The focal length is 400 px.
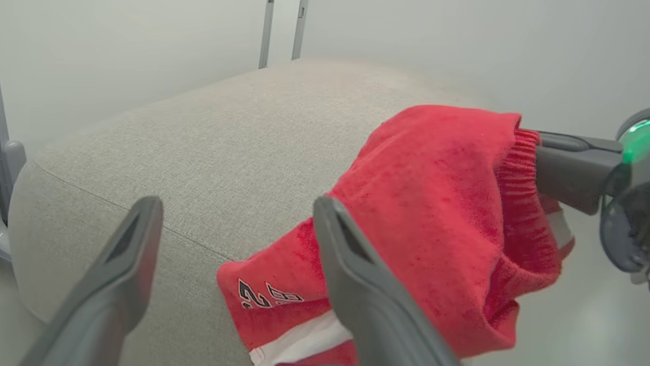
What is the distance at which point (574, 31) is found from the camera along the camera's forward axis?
1.19 m

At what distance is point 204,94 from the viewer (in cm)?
67.6

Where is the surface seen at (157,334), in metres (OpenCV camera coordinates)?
(-0.169, 0.156, 0.384)

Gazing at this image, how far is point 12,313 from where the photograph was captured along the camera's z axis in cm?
60.5

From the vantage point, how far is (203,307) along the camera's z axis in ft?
1.15

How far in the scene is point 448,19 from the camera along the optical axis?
128.0 cm

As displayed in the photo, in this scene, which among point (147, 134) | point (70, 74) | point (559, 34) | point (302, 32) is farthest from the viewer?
point (302, 32)

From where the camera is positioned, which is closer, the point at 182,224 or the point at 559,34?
the point at 182,224

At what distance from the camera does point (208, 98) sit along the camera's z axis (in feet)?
2.14

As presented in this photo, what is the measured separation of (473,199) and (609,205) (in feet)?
0.17

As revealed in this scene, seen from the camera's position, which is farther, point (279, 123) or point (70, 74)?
point (70, 74)

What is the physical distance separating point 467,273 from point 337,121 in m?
0.47

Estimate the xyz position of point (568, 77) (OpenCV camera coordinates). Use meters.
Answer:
(0.683, -0.302, 1.250)

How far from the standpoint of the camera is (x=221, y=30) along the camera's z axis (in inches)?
47.69

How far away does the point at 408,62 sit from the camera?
1.37 m

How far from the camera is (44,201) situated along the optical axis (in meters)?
0.41

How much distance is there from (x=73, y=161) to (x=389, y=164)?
15.67 inches

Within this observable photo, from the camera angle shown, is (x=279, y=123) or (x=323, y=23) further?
(x=323, y=23)

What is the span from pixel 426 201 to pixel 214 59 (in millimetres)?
1185

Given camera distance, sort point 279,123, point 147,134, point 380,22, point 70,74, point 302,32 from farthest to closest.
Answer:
point 302,32 → point 380,22 → point 70,74 → point 279,123 → point 147,134

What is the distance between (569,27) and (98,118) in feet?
4.13

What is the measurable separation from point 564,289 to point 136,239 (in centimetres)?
110.1

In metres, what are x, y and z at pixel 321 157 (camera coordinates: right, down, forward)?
(-0.005, -0.031, 0.493)
